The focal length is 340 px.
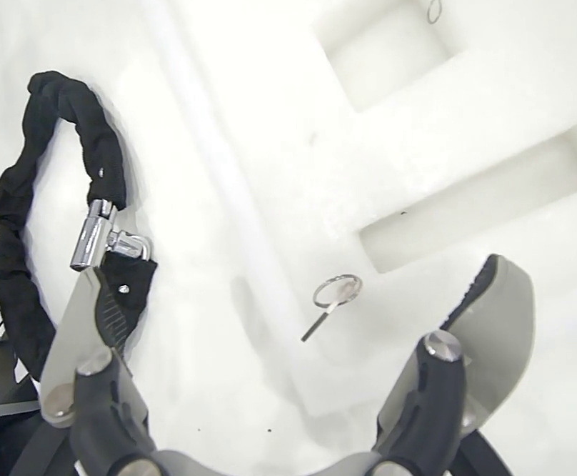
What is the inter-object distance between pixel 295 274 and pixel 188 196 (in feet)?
0.302

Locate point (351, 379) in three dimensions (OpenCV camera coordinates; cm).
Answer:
(3.4, 8.1, 19.1)

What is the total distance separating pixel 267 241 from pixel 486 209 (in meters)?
0.119

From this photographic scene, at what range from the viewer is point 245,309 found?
0.216 meters

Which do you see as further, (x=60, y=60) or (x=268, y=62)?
(x=60, y=60)

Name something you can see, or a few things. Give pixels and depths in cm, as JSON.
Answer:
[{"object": "small silver key", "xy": [335, 297], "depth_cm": 19.4}]

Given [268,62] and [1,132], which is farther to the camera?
[1,132]

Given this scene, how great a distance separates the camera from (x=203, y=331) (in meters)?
0.228

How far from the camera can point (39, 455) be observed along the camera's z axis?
7.4 cm

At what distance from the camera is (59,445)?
7.6cm

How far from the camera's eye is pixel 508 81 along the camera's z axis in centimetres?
13.8

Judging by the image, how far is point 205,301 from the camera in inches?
8.94

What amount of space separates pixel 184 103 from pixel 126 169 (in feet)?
0.221

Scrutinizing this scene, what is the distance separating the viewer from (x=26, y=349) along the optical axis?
9.88 inches

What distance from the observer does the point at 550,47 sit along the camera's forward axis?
134 millimetres

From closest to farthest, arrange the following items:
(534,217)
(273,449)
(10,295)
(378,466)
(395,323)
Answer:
(378,466) → (534,217) → (395,323) → (273,449) → (10,295)

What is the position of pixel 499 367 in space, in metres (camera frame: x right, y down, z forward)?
(0.051, 0.032, 0.081)

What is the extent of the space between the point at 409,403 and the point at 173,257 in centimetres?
19.5
